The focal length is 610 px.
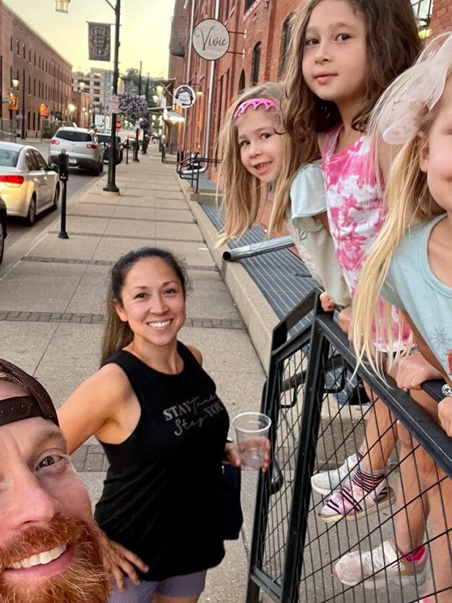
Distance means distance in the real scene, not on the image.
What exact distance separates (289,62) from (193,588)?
2.09m

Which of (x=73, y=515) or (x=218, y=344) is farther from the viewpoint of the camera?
(x=218, y=344)

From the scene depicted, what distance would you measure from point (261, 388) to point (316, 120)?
10.3 feet

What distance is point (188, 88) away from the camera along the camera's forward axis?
77.2 ft

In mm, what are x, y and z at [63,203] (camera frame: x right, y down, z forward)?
(-2920, -1751, 11062)

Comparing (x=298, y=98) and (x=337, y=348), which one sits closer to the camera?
(x=337, y=348)

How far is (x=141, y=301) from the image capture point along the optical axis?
2.33m

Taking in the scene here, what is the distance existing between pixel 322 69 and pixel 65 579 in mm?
1920

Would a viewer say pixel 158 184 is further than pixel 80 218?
Yes

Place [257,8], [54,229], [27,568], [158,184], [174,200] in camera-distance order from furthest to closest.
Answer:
[158,184], [174,200], [257,8], [54,229], [27,568]

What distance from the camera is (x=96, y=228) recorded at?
12.5 meters

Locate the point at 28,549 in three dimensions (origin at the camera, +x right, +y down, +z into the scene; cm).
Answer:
(-34, 43, 107)

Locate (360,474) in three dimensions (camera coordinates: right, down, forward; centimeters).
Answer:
(59, 75, 262)

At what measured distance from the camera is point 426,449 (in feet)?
3.99

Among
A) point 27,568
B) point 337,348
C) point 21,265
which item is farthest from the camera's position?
point 21,265

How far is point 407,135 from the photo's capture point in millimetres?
1654

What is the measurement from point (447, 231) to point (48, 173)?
45.9 feet

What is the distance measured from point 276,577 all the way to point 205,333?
4.21 m

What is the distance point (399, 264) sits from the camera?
1659 mm

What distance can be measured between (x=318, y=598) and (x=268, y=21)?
12.3 meters

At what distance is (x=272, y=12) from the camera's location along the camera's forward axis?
12604 millimetres

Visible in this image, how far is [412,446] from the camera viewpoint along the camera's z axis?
1374 mm

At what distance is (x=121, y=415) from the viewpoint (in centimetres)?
210
